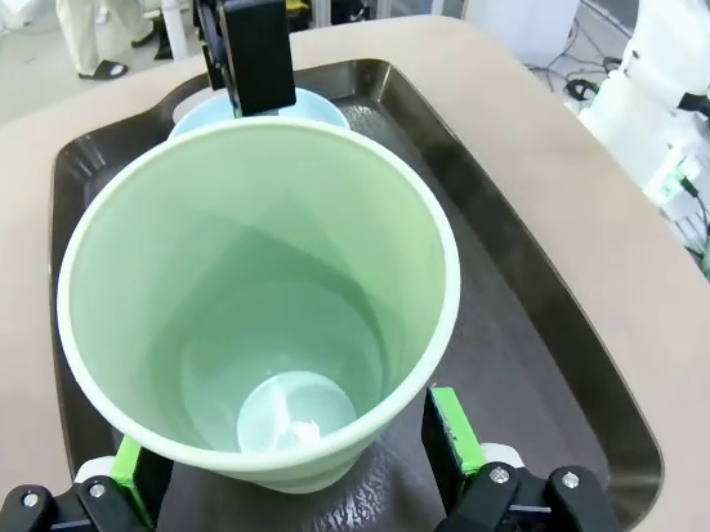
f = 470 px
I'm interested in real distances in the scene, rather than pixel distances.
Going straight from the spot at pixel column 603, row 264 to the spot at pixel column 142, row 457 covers 12 in.
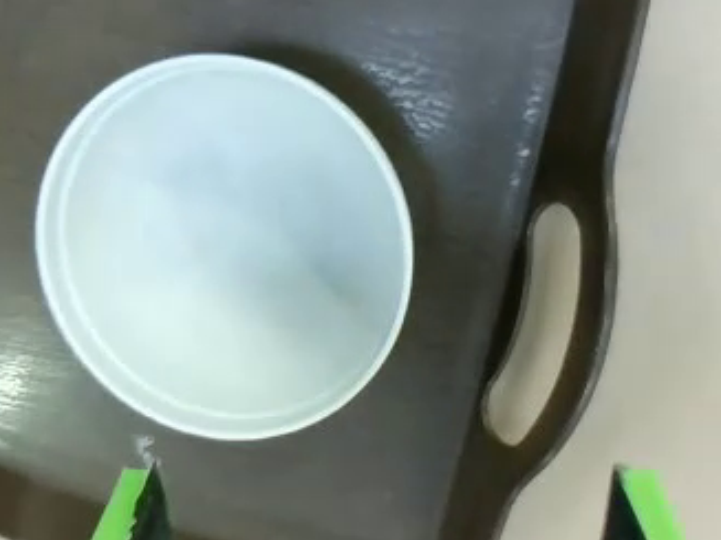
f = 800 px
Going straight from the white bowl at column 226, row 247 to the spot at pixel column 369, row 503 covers 5 in.
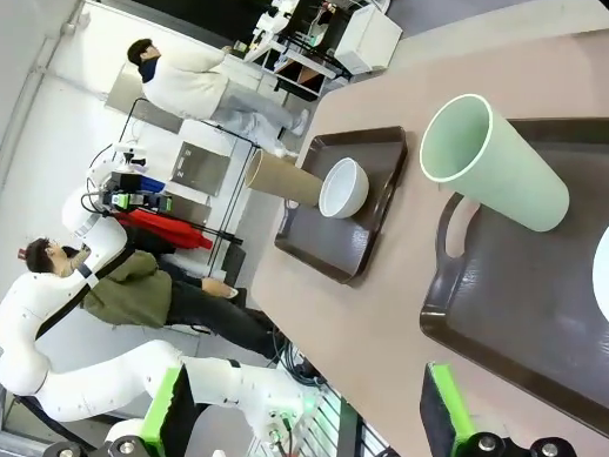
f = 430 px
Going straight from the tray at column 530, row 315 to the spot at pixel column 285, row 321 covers 23 in.
